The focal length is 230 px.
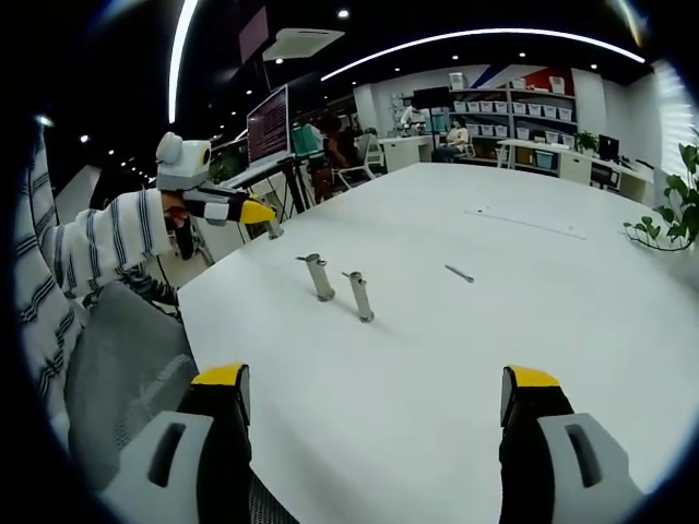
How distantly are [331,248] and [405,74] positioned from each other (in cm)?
650.5

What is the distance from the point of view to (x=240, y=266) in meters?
0.462

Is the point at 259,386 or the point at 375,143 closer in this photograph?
the point at 259,386

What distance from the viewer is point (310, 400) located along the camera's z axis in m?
0.191

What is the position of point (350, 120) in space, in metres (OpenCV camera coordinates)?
(-0.384, -4.054, 5.481)

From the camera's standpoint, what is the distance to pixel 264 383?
0.695 ft

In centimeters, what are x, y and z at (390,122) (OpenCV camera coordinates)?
(72.5, -394.7, 542.3)

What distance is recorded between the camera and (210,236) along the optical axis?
5.633ft

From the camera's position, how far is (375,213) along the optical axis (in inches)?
22.11

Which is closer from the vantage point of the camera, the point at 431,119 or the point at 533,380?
the point at 533,380

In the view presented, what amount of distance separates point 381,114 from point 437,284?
6.681 metres

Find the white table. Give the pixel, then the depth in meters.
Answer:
(459, 359), 0.199 meters

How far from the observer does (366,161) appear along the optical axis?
7.474ft

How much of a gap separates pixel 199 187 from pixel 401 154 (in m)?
3.496

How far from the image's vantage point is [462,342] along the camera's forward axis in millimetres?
215

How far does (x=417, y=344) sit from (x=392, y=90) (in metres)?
6.835

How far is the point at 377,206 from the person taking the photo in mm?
600

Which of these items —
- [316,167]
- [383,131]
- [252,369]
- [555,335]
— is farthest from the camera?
[383,131]
